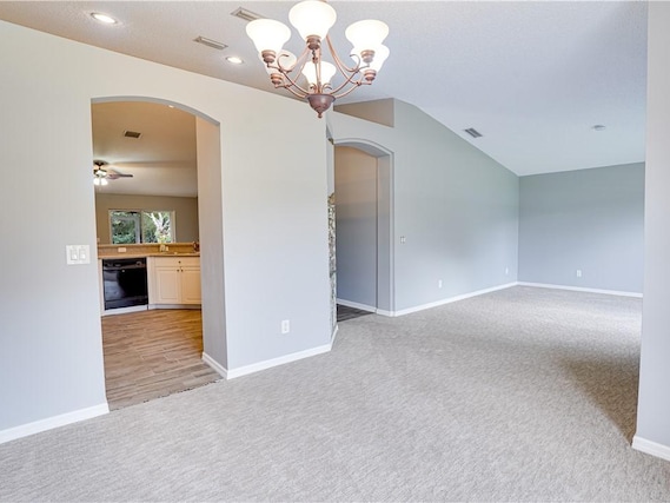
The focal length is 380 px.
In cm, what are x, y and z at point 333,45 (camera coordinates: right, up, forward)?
(-1, 174, 318)

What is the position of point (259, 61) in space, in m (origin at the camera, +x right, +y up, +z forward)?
(-0.69, 1.76, 3.51)

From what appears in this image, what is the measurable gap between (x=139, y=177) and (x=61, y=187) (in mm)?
6618

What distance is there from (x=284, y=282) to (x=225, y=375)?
95 centimetres

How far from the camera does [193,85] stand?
2.99 metres

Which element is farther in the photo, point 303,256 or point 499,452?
point 303,256

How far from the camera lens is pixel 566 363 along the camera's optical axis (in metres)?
3.42

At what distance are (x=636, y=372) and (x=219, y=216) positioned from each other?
151 inches

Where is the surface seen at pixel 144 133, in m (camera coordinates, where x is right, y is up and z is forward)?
(-2.75, 1.70, 5.56)

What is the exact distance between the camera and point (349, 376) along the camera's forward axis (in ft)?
10.7

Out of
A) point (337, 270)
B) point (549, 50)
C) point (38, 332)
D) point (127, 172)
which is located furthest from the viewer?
point (127, 172)

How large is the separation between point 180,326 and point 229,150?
9.29 feet

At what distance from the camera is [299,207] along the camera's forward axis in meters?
3.65

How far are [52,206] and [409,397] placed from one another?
109 inches

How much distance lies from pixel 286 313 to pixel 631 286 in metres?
6.54

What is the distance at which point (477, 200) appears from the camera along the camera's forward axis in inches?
271

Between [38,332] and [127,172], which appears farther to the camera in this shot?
[127,172]

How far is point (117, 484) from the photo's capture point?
6.43ft

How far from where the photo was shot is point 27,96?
7.84 feet

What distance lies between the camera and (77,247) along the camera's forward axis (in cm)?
259

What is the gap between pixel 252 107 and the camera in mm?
3304

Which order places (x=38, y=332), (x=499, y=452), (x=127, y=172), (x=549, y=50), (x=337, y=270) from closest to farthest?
(x=499, y=452), (x=38, y=332), (x=549, y=50), (x=337, y=270), (x=127, y=172)
